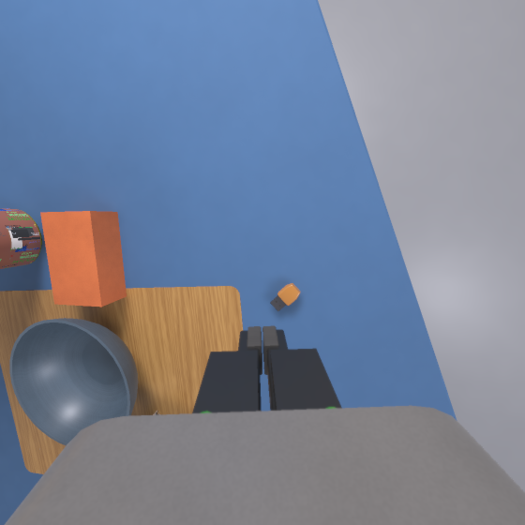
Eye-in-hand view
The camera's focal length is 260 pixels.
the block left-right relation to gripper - Left
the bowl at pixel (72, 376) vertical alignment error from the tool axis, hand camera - 0.128 metres down
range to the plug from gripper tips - 0.103 metres
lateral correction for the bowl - Left
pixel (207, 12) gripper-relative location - 0.044 metres to the left, 0.241 metres up, 0.138 metres forward
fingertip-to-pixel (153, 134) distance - 0.230 metres
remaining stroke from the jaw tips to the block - 0.120 metres
